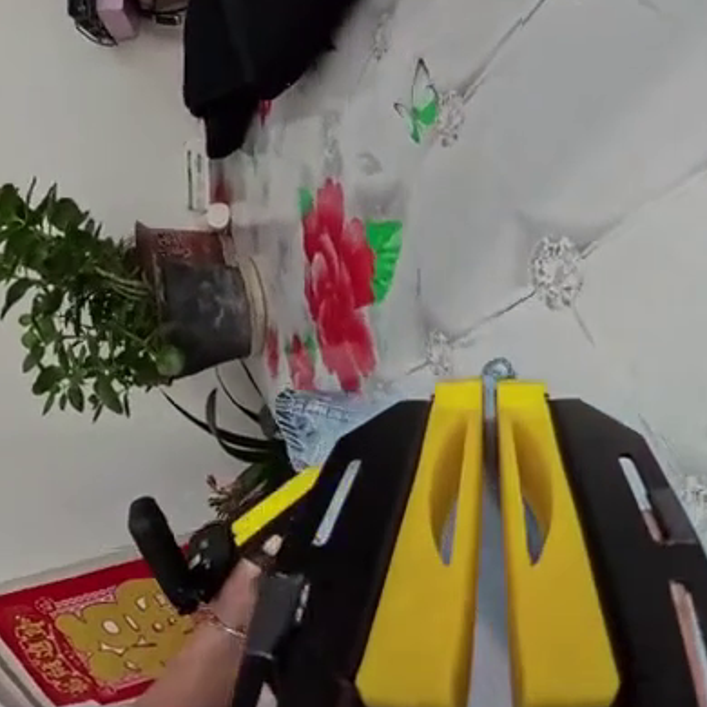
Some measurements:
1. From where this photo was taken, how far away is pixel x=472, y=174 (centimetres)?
32.0cm.
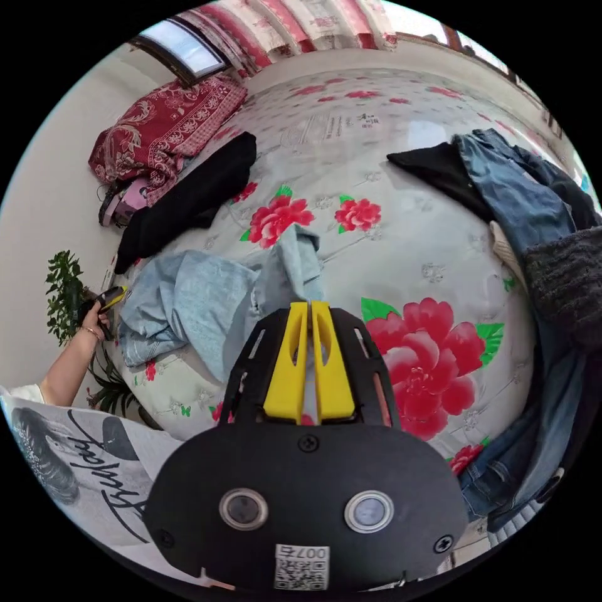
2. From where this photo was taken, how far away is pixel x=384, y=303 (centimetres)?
29.0cm.
